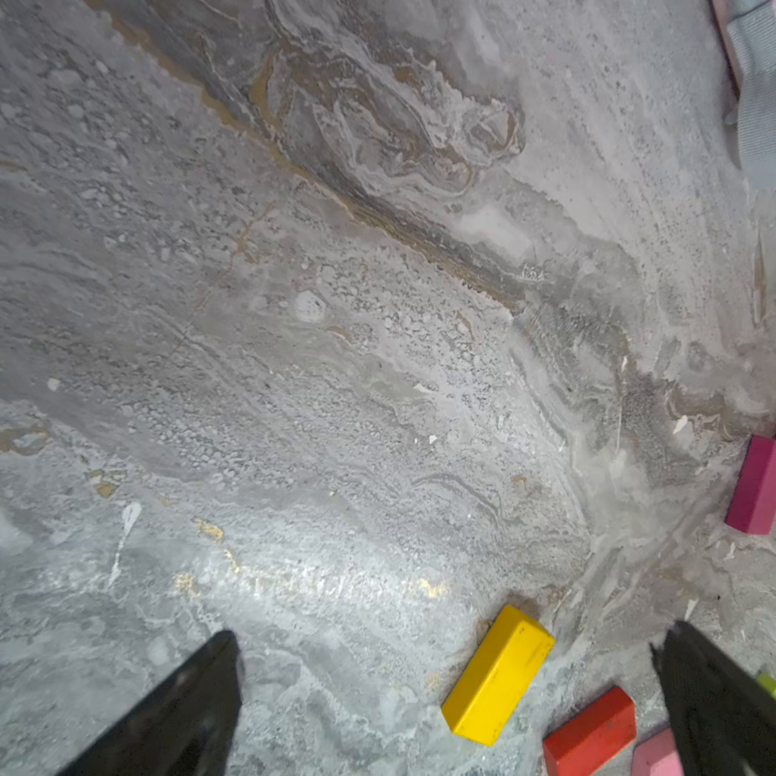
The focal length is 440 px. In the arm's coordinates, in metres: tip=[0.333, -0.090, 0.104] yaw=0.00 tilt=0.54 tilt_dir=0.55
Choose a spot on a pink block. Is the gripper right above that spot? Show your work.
Pink block: at (767, 462)
Going straight down, the gripper lands at: (352, 490)
Error right in the image ≈ 0.261 m
Error up in the image ≈ -0.025 m (measured in the arm's xy plane; from this camera angle, the point appears above the landing spot)
Image right, in the arm's axes = (cos(yaw), sin(yaw)) = (cos(0.00), sin(0.00)) = (1.000, 0.000)
Image up, in the arm's axes = (-sin(yaw), cos(yaw)) = (0.000, 1.000)
Move = error right * image right + error up * image up = 0.261 * (1.000, 0.000) + (-0.025) * (0.000, 1.000) = (0.261, -0.025) m
Goal = tip + move = (0.333, -0.090) + (0.261, -0.025) = (0.594, -0.115) m
Length of the move = sqrt(0.261^2 + (-0.025)^2) = 0.262 m
Lined up (within 0.02 m)? 0.262 >= 0.02, so no
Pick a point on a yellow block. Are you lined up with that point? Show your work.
Yellow block: at (513, 650)
Going straight down, the gripper lands at: (352, 490)
Error right in the image ≈ 0.071 m
Error up in the image ≈ -0.086 m
Image right, in the arm's axes = (cos(yaw), sin(yaw)) = (cos(0.00), sin(0.00)) = (1.000, 0.000)
Image up, in the arm's axes = (-sin(yaw), cos(yaw)) = (0.000, 1.000)
Move = error right * image right + error up * image up = 0.071 * (1.000, 0.000) + (-0.086) * (0.000, 1.000) = (0.071, -0.086) m
Goal = tip + move = (0.333, -0.090) + (0.071, -0.086) = (0.404, -0.176) m
Length of the move = sqrt(0.071^2 + (-0.086)^2) = 0.112 m
Lined up (within 0.02 m)? 0.112 >= 0.02, so no
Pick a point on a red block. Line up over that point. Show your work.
Red block: at (599, 731)
Going straight down, the gripper lands at: (352, 490)
Error right in the image ≈ 0.136 m
Error up in the image ≈ -0.164 m
Image right, in the arm's axes = (cos(yaw), sin(yaw)) = (cos(0.00), sin(0.00)) = (1.000, 0.000)
Image up, in the arm's axes = (-sin(yaw), cos(yaw)) = (0.000, 1.000)
Move = error right * image right + error up * image up = 0.136 * (1.000, 0.000) + (-0.164) * (0.000, 1.000) = (0.136, -0.164) m
Goal = tip + move = (0.333, -0.090) + (0.136, -0.164) = (0.469, -0.254) m
Length of the move = sqrt(0.136^2 + (-0.164)^2) = 0.213 m
Already lined up (within 0.02 m)? 0.213 >= 0.02, so no
